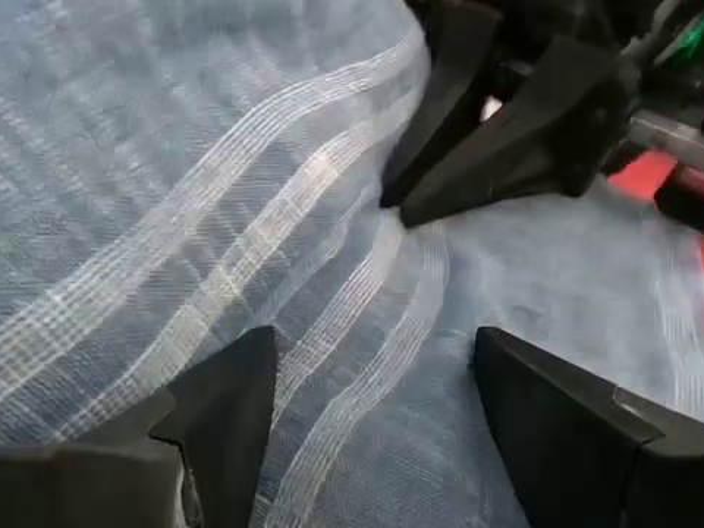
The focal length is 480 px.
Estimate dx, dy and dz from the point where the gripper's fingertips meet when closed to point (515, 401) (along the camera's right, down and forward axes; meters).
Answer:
(0.025, 0.005, -0.021)

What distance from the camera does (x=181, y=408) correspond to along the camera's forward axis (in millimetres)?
67

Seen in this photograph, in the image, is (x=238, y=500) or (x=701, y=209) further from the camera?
(x=701, y=209)

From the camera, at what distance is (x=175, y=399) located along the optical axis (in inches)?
2.75

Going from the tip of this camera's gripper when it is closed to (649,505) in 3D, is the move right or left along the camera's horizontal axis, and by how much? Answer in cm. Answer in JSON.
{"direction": "right", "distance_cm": 3.0}

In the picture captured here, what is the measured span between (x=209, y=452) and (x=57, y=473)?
1.28 inches

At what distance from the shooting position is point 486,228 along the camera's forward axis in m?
0.150

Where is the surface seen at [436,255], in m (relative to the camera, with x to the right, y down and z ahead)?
(0.024, -0.002, 0.136)

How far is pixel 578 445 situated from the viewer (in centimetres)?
7.0

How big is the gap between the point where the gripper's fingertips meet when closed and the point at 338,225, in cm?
3.2

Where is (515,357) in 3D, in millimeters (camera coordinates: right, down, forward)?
(30, 17, 89)

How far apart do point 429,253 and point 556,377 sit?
62 millimetres

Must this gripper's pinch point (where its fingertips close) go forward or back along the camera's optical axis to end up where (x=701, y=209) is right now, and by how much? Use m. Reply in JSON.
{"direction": "forward", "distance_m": 0.051}

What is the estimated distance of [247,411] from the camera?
0.081m

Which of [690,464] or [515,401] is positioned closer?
[690,464]

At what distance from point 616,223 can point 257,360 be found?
0.429 ft

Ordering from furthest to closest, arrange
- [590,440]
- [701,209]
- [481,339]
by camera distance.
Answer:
[701,209] > [481,339] > [590,440]

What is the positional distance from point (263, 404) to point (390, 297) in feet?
0.144

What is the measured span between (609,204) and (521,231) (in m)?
0.039

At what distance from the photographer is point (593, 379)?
0.078m

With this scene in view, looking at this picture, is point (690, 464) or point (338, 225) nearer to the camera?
point (690, 464)

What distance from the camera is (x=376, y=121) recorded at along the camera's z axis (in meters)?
0.134

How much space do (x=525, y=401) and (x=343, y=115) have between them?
0.081 meters

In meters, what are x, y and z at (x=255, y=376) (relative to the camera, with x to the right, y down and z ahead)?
(-0.017, 0.020, 0.085)

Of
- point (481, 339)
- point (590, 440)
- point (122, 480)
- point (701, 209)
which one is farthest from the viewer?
point (701, 209)

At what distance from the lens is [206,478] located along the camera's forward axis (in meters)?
0.066

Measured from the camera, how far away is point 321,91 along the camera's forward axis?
11.8 centimetres
